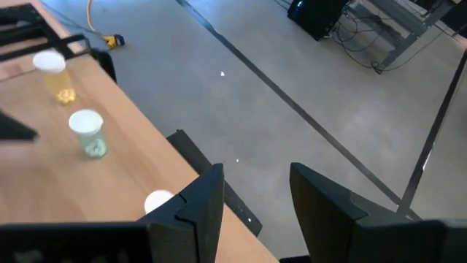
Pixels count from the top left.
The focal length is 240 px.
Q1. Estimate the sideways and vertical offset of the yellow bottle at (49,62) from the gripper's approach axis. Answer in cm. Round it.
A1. Move 21 centimetres left and 4 centimetres up.

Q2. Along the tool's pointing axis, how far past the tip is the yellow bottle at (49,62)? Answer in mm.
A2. Approx. 155 millimetres.

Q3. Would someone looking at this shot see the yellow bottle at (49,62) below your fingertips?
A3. No.

